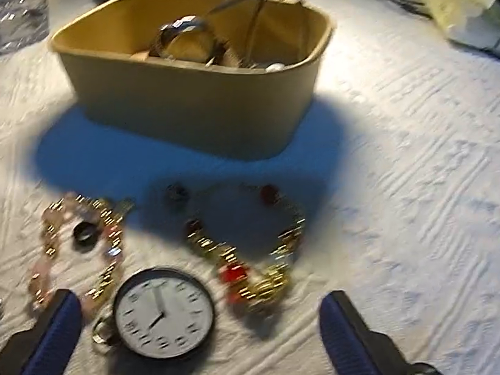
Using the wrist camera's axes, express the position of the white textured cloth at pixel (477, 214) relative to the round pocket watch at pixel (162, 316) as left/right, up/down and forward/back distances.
right: 156 mm / up: 35 mm / forward: 20 mm

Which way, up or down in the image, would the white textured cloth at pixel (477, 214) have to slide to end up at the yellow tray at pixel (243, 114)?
up

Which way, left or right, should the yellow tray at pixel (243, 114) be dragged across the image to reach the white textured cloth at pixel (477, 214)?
right

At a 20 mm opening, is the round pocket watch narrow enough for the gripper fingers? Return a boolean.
false

